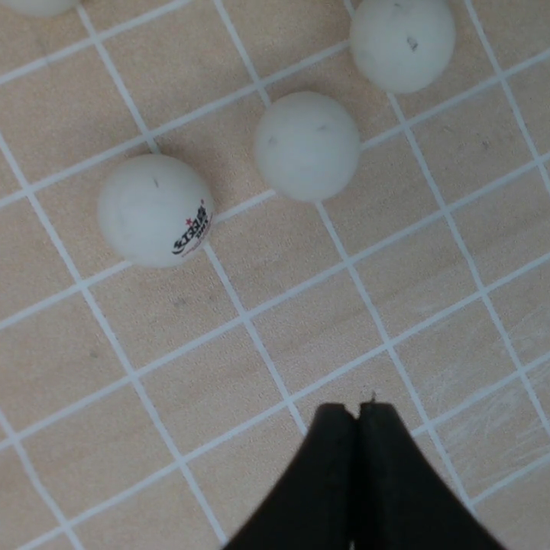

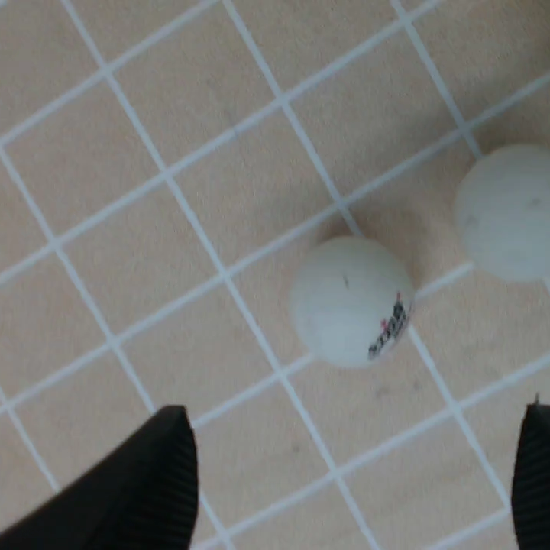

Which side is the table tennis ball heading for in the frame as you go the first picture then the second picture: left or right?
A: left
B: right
B
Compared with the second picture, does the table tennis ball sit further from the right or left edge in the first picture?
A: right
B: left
A
